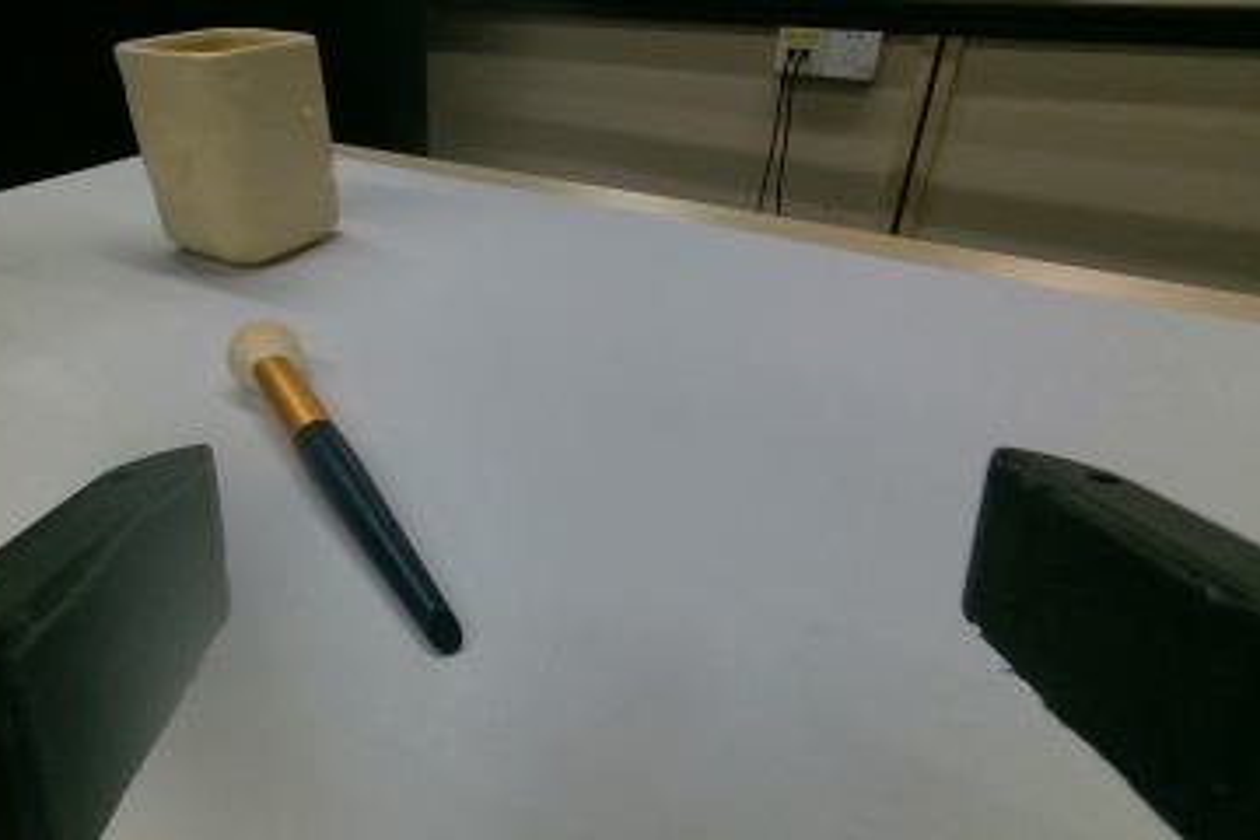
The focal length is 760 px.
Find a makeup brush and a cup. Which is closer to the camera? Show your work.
Makeup brush: pixel (264, 355), depth ≈ 28.6 cm
Cup: pixel (222, 85), depth ≈ 36.1 cm
Depths: 28.6 < 36.1
Closer: makeup brush
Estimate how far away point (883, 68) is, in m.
1.292
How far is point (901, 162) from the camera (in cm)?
135.3
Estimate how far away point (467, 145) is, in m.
1.747
